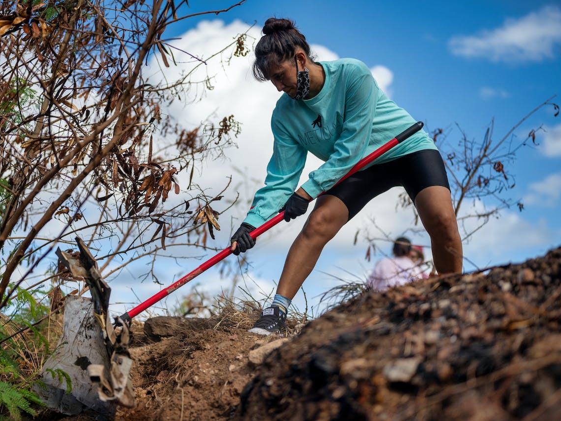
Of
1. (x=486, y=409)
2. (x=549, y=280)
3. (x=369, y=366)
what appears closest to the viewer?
(x=486, y=409)

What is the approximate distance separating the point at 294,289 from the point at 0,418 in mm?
1824

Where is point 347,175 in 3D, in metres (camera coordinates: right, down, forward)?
(0.44, -0.23, 3.43)

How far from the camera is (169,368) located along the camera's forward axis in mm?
3255

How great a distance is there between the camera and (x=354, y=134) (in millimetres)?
3308

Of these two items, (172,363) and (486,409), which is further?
(172,363)

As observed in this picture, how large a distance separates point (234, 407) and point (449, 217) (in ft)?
5.80

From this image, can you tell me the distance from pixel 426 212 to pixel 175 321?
6.26ft

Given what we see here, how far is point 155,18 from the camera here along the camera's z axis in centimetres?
223

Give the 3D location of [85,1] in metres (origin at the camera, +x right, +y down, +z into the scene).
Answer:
(-1.17, -1.25, 3.08)

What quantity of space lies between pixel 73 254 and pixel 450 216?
2.28m

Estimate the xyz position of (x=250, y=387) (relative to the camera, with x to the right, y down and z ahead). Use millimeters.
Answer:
(-123, 714, 2099)

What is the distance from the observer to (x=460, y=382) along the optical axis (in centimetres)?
139

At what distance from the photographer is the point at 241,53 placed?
4.02 meters

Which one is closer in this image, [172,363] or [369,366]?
[369,366]

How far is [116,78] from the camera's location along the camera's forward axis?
235 cm

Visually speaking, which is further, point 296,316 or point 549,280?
point 296,316

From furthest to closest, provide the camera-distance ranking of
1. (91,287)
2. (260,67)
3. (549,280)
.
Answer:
(260,67) > (91,287) > (549,280)

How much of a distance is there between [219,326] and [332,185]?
122cm

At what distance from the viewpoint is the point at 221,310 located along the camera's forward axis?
3815 mm

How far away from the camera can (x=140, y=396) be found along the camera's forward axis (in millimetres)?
3080

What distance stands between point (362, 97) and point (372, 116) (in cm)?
14

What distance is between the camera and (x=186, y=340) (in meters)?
3.32
